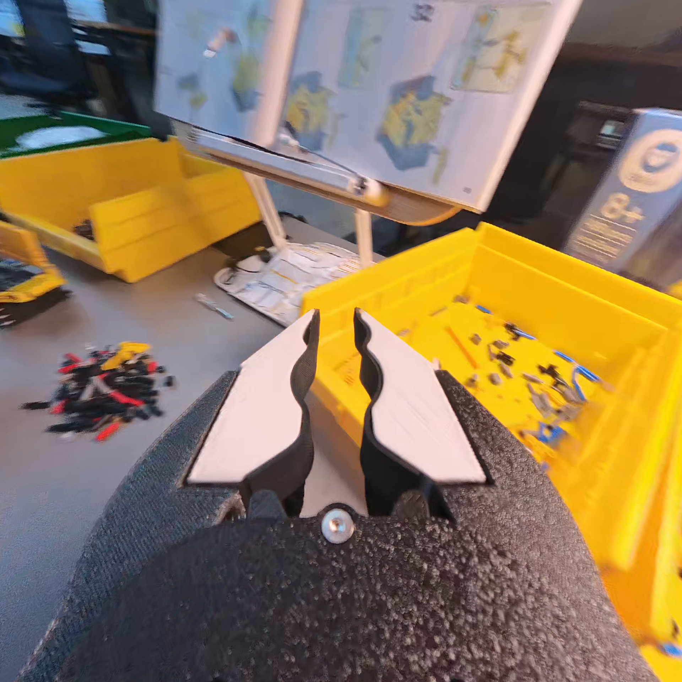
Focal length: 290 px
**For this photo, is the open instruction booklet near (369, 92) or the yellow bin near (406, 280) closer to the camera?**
The open instruction booklet is the nearer one.

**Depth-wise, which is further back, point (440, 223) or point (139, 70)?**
The farther one is point (139, 70).

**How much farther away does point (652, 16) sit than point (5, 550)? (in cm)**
73.1 cm more distance.

